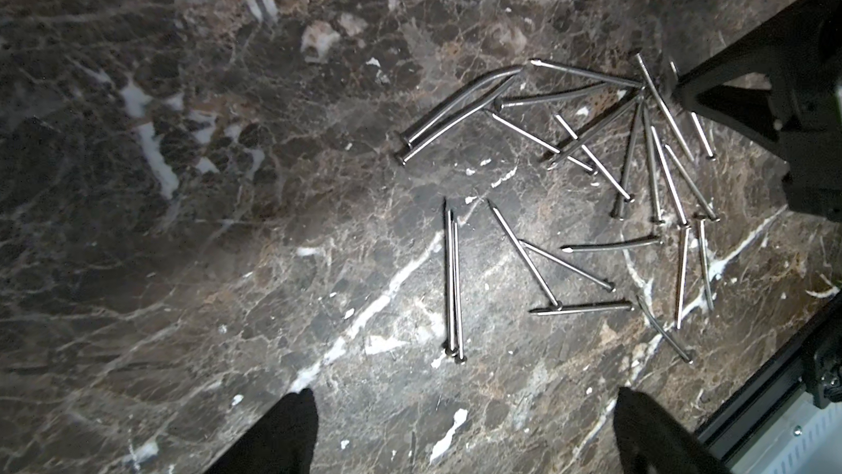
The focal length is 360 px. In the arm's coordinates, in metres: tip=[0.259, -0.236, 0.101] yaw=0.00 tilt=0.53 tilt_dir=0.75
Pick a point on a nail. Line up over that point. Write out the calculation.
Nail: at (492, 205)
Where the gripper would land: (396, 295)
Error right in the image ≈ 0.050 m
Error up in the image ≈ 0.039 m
Image right, in the arm's axes = (cos(yaw), sin(yaw)) = (cos(0.00), sin(0.00)) = (1.000, 0.000)
Image up, in the arm's axes = (-sin(yaw), cos(yaw)) = (0.000, 1.000)
Move = error right · image right + error up · image up = 0.050 · (1.000, 0.000) + 0.039 · (0.000, 1.000) = (0.050, 0.039) m
Target = tip + move = (0.259, -0.236) + (0.050, 0.039) = (0.309, -0.197) m
Length of the move = √(0.050² + 0.039²) = 0.063 m
Lined up before moving (within 0.02 m)? 0.063 ≥ 0.02, so no
